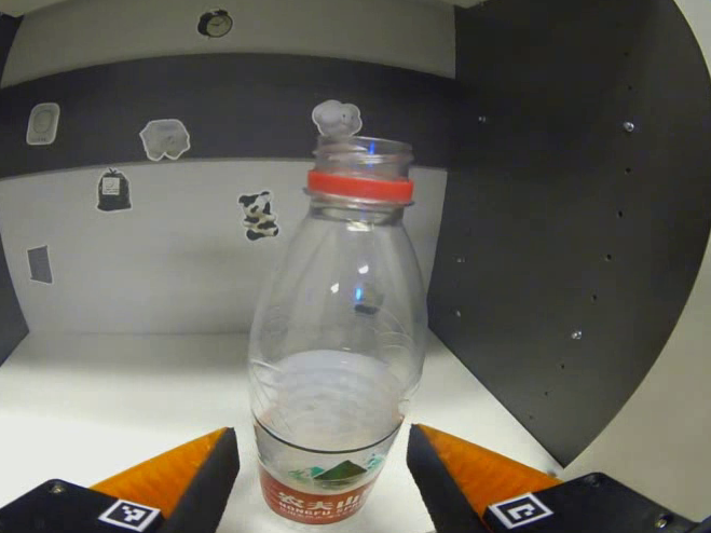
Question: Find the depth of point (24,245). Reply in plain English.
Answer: The distance from the camera to point (24,245) is 9 in.

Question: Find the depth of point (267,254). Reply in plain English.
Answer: The distance from the camera to point (267,254) is 12 in.

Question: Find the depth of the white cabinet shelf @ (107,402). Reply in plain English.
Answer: The distance from the camera to the white cabinet shelf @ (107,402) is 8 in.

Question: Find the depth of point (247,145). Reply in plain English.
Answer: The distance from the camera to point (247,145) is 11 in.

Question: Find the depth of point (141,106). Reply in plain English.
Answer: The distance from the camera to point (141,106) is 9 in.

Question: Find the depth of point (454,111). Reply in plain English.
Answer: The distance from the camera to point (454,111) is 13 in.

